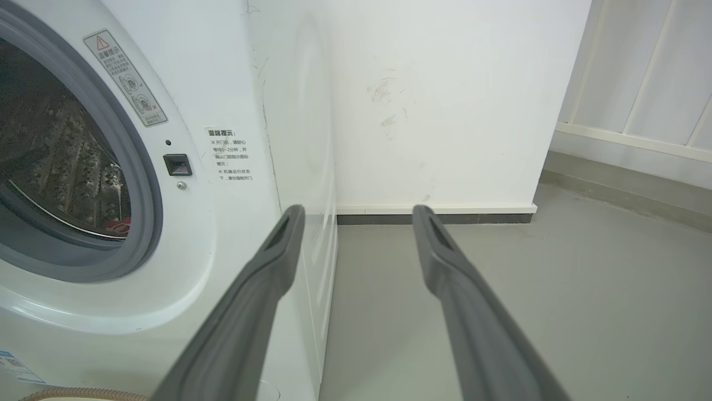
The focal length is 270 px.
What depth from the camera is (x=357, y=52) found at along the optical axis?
744mm

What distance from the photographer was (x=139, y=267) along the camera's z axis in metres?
0.342

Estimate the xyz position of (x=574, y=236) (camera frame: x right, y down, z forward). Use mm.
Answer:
(739, 134, 905)

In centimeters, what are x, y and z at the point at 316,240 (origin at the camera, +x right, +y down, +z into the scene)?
(-6.6, 7.5, 47.7)

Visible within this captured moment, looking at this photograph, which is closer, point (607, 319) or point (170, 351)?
point (170, 351)

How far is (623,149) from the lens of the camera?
1.176 m

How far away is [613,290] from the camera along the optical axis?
0.703 m

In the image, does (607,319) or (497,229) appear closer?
(607,319)

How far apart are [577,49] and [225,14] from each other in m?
0.912

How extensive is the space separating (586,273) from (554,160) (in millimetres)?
711

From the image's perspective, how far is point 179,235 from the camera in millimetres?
313

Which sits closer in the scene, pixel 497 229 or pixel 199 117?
pixel 199 117

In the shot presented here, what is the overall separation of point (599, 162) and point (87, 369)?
1.848 metres

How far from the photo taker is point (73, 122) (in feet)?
1.933

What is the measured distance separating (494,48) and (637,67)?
0.801m

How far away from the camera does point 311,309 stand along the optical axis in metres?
0.427

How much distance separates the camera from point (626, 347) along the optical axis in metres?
0.562
